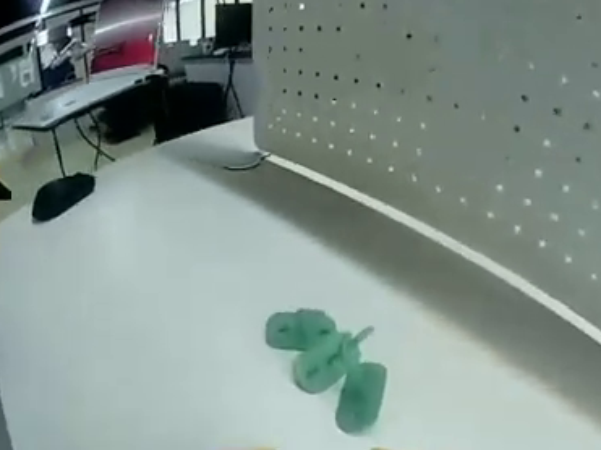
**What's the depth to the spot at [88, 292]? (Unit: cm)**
24.8

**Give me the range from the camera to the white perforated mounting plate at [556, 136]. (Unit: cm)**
19.1

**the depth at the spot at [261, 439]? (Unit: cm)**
15.3

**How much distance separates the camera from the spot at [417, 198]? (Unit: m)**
0.309

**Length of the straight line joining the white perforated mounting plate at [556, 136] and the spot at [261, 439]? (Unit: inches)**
10.8

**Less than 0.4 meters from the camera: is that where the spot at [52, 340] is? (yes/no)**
yes

